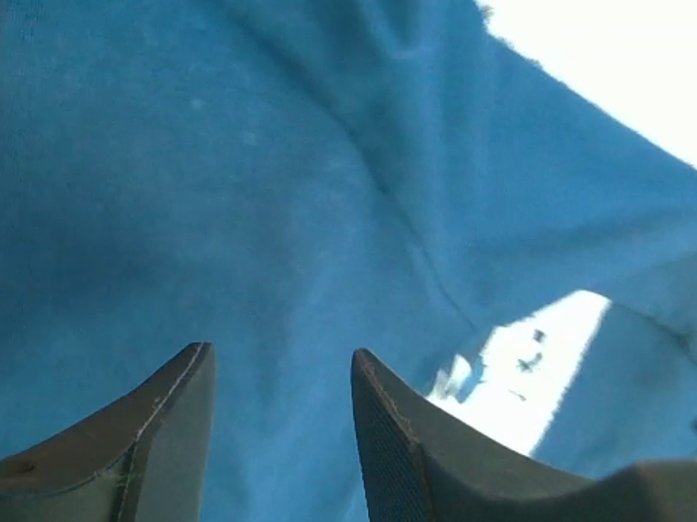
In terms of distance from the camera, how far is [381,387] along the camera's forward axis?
110mm

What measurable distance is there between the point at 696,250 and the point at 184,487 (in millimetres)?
351

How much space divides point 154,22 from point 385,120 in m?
0.083

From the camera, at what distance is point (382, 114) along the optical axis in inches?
7.95

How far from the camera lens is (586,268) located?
0.304m

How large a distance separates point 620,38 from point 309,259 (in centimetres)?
16.9

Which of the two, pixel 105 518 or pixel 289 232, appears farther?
pixel 289 232

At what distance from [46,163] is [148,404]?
0.079 m

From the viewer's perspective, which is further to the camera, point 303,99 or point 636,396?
point 636,396

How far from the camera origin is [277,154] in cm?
18.7

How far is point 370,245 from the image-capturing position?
22.4 cm

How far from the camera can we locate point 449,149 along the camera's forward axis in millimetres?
229

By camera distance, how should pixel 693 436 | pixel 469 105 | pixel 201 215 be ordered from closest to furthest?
pixel 201 215, pixel 469 105, pixel 693 436

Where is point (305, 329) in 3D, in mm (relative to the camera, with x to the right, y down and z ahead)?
(-16, 25, 216)

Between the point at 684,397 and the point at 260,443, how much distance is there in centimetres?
36.5

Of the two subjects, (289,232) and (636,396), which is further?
(636,396)

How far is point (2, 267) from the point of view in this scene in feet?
0.471

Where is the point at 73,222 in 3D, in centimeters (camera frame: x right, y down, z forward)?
(-7.4, -1.0, 15.3)

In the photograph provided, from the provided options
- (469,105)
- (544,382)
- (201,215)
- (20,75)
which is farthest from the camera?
(544,382)

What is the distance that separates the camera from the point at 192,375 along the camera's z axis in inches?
4.50

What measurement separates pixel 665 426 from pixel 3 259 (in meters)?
0.457

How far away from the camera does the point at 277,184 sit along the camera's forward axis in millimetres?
191

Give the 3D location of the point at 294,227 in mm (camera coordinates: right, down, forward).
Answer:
(-18, -11, 199)
